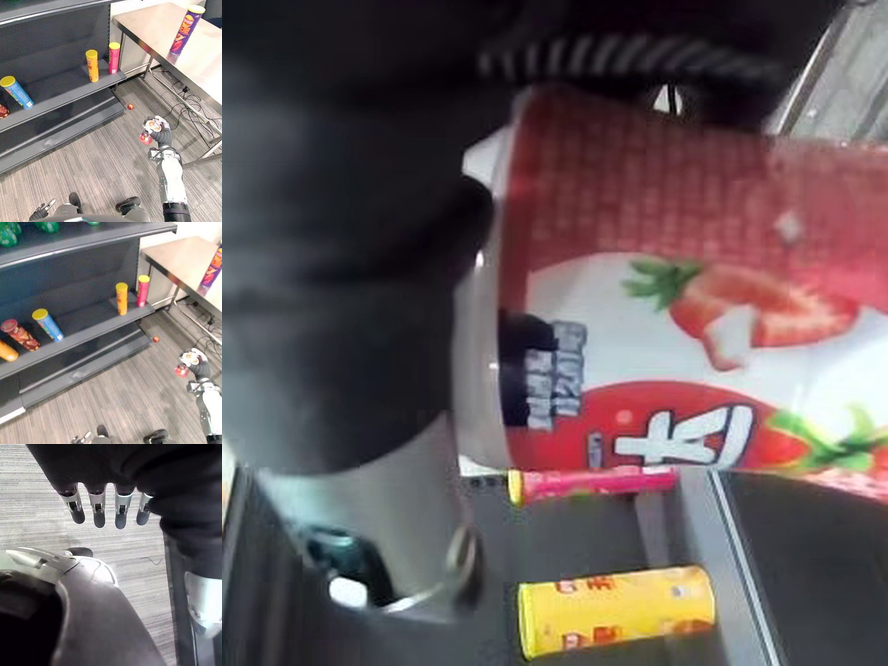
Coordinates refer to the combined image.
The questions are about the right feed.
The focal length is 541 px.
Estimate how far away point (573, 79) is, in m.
0.078
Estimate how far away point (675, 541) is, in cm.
65.0
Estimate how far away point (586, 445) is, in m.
0.083
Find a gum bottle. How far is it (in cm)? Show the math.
Position in the image: (765, 380)
Endpoints: (775, 474), (805, 142)
Size in the image = sqrt((805 - 775)**2 + (474 - 142)**2) = 333 px
Actual size ~ 5.2 cm
Distance = focal length * actual size / size in the image = 541 * 5.2 / 333 = 8.4 cm
